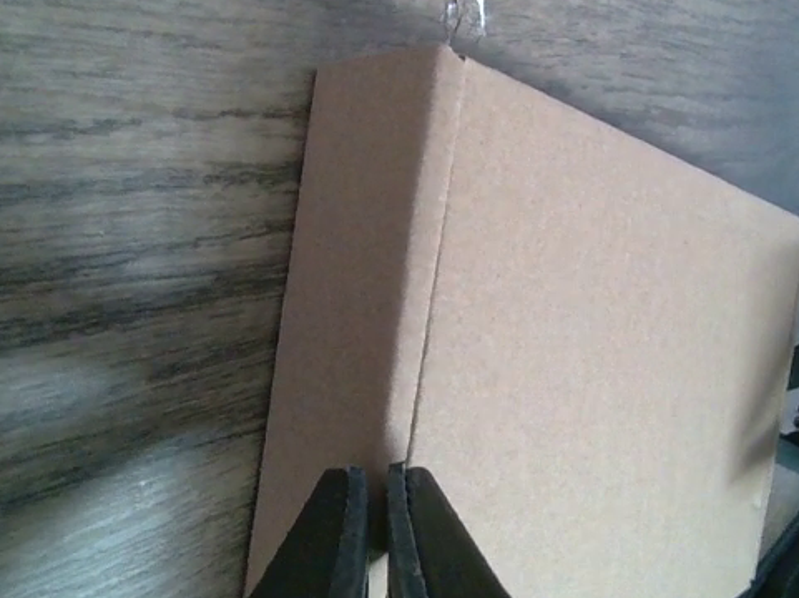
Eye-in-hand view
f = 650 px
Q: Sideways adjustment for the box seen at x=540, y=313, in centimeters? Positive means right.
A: 3.0
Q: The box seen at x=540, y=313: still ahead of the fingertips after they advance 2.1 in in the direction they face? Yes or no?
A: no
